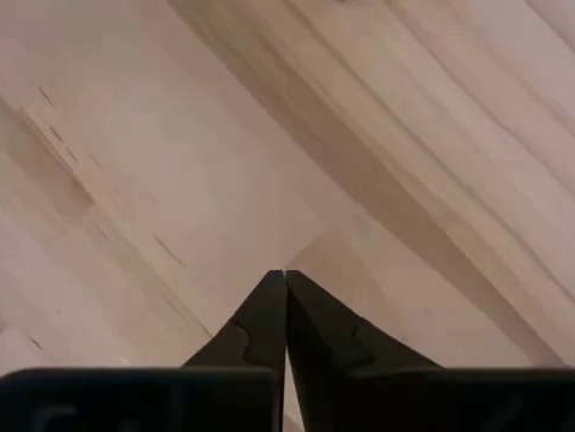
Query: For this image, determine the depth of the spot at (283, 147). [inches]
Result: Roughly 8.9 inches.
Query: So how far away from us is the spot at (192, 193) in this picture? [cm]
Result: Roughly 22.6 centimetres.
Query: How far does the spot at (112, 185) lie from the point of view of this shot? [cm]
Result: Roughly 22.4 centimetres.
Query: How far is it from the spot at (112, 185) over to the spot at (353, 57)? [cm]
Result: Roughly 15.9 centimetres.
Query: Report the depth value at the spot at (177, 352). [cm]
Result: Roughly 22.7 centimetres.
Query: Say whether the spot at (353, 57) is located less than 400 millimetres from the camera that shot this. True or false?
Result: True.
